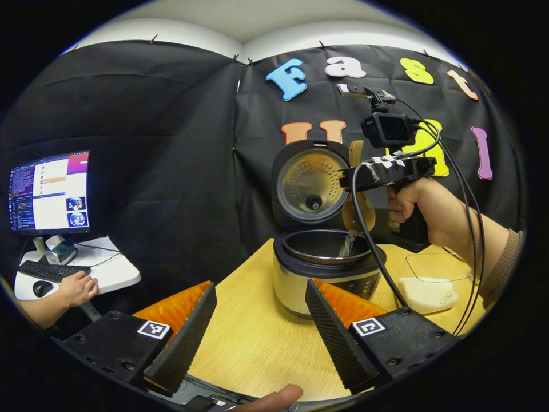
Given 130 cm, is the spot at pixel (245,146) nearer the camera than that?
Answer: yes
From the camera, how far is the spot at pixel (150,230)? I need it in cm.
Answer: Roughly 70.7 cm.
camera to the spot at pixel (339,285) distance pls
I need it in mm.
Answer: It's about 246 mm away.
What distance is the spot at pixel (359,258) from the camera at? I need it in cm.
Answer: About 26.9 cm from the camera.
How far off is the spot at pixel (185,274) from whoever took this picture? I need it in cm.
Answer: That's 81.0 cm.
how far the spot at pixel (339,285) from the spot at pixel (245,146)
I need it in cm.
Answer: Looks like 84.8 cm.
